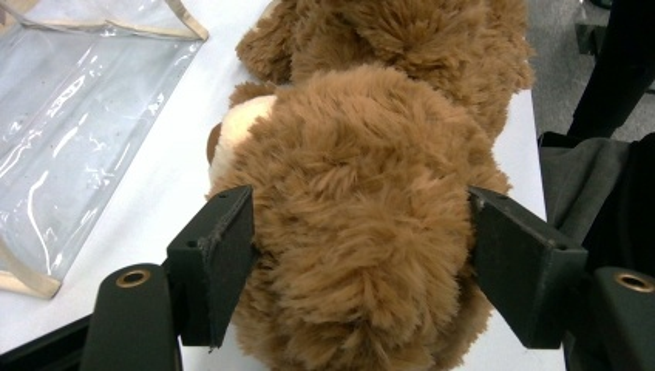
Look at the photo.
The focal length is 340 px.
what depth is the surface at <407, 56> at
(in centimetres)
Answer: Depth: 13.1 centimetres.
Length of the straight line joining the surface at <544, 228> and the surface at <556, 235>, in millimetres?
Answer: It's about 4 millimetres.
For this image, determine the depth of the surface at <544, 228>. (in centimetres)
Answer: Its depth is about 7.2 centimetres.
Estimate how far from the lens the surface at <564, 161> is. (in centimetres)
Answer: Close to 35.1 centimetres.
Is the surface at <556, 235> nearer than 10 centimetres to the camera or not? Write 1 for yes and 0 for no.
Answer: 1
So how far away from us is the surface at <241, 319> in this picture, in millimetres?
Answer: The depth is 94 millimetres.
